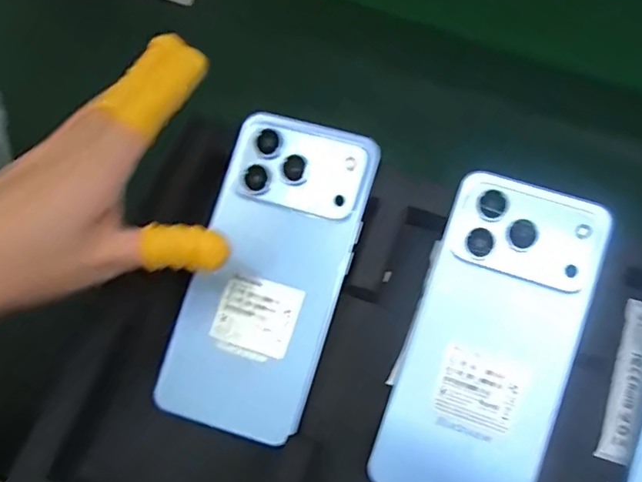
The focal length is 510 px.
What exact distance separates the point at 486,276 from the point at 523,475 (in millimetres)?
96

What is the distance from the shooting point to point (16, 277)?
0.747 ft

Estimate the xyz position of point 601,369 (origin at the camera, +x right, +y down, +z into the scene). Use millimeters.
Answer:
(144, 65, 243)

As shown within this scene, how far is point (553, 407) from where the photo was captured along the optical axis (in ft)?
0.738

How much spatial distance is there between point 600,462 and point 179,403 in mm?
212

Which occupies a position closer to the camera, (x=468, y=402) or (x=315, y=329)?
(x=468, y=402)

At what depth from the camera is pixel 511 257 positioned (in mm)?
243

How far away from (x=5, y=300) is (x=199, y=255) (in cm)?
7.9

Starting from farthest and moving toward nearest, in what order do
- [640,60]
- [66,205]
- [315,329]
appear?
[640,60] > [315,329] > [66,205]

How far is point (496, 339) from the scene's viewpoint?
0.237 metres

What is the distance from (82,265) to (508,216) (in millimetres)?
197

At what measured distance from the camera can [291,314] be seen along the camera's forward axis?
0.860 ft

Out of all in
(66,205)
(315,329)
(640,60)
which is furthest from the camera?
(640,60)

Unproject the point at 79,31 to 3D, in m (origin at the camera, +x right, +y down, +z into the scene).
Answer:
(-0.195, -0.170, 0.465)

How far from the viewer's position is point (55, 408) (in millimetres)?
255

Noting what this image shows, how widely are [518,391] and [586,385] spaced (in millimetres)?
42

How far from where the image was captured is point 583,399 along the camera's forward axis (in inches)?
9.36

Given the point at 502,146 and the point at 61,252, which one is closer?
the point at 61,252

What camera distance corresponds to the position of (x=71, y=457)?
0.256 metres

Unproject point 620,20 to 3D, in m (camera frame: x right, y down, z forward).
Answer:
(0.261, -0.192, 0.435)

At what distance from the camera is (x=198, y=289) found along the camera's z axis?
0.910 feet

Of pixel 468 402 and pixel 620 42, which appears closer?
pixel 468 402
